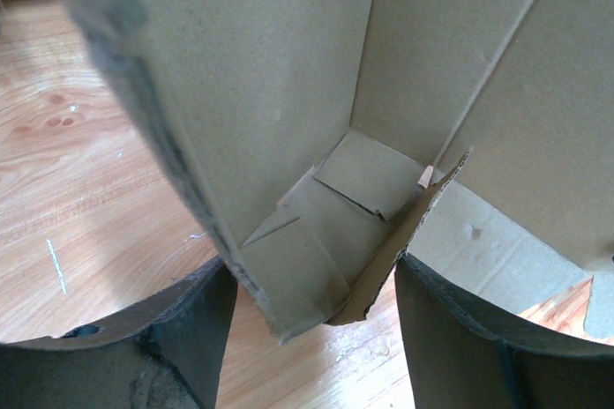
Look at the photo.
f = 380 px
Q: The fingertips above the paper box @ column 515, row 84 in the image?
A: No.
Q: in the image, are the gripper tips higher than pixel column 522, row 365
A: Yes.
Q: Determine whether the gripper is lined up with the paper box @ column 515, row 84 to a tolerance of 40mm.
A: No.
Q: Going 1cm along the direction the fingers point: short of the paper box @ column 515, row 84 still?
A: Yes.
